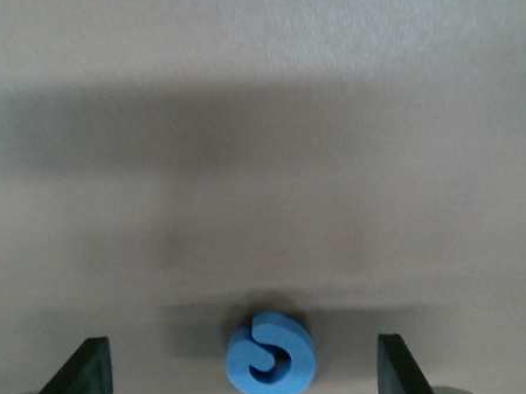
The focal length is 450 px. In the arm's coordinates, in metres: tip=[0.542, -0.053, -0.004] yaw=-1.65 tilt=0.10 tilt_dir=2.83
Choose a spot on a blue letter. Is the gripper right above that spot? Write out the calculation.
Blue letter: pixel (269, 359)
Going straight down, the gripper lands at: (245, 341)
Offset right in the image ≈ 0.008 m
Offset up in the image ≈ -0.004 m
Image right, in the arm's axes = (cos(yaw), sin(yaw)) = (cos(-1.65), sin(-1.65)) = (-0.079, -0.997)
Image up, in the arm's axes = (-sin(yaw), cos(yaw)) = (0.997, -0.079)
Move = offset right * image right + offset up * image up = 0.008 * (-0.079, -0.997) + (-0.004) * (0.997, -0.079) = (-0.005, -0.008) m
Target = tip + move = (0.542, -0.053) + (-0.005, -0.008) = (0.537, -0.061) m
Length of the move = sqrt((-0.005)^2 + (-0.008)^2) = 0.009 m
Lined up (within 0.02 m)? 0.009 < 0.02, so yes
